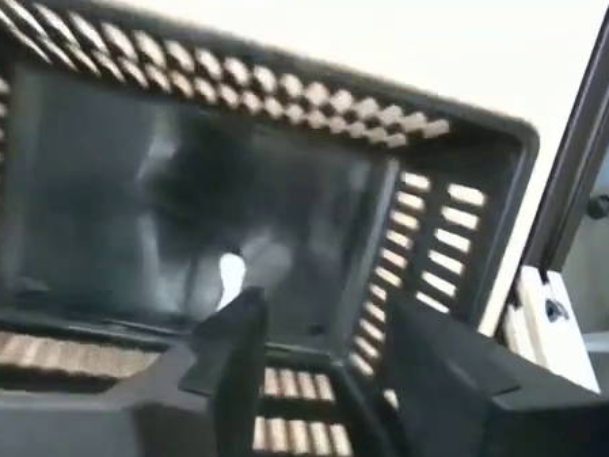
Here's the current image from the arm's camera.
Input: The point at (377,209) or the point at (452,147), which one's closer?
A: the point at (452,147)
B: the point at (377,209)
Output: A
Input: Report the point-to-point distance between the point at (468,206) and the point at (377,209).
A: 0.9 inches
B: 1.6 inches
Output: B
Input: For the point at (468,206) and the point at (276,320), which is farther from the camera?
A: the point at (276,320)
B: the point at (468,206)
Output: A
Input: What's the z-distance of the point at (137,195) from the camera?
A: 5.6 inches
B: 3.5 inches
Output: A
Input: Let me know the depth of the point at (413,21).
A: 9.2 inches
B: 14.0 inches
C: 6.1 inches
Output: C
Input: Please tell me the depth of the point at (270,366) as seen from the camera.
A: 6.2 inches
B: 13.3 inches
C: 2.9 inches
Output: A
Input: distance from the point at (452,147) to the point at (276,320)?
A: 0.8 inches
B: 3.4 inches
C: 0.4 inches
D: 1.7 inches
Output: B
